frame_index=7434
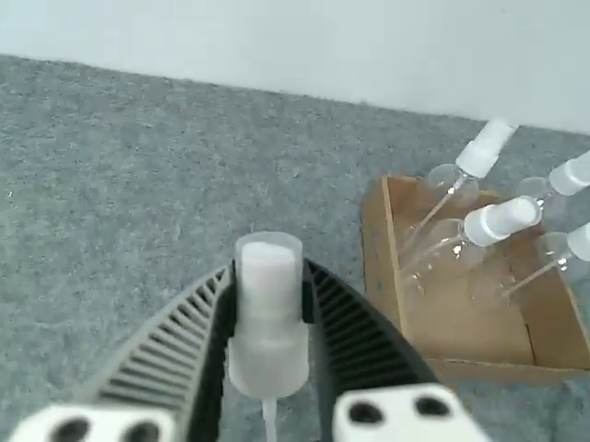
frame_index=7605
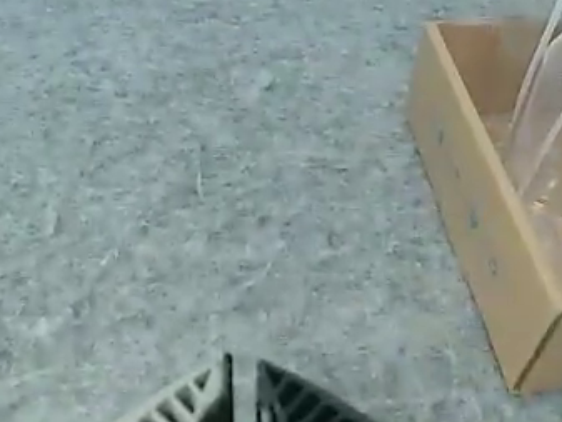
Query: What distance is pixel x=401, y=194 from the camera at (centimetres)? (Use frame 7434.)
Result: 41
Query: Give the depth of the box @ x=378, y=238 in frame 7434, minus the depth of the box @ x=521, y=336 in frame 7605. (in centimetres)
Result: 12
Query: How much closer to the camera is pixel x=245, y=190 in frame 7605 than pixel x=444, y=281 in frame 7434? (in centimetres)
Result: 7
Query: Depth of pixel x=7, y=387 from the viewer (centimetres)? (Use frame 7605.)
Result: 25
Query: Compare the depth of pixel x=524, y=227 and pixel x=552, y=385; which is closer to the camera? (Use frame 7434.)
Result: pixel x=524, y=227
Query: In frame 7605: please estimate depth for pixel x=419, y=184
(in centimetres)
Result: 32
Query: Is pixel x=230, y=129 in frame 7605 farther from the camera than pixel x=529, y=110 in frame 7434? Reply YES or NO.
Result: NO
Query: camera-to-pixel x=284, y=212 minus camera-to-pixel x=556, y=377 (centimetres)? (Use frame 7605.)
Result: 6
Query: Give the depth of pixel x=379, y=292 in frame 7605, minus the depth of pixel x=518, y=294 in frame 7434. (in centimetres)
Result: -11
